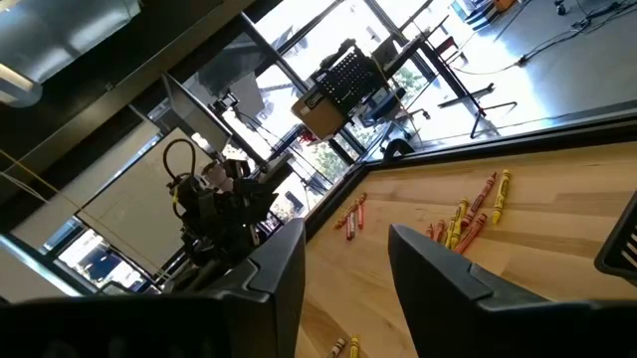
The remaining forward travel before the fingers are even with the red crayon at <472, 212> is 269 mm.
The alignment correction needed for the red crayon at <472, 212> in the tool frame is 174 mm right and 125 mm down.
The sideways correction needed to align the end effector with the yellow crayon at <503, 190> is 207 mm right.
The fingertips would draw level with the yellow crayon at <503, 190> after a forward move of 268 mm.
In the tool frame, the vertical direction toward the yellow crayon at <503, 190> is down.
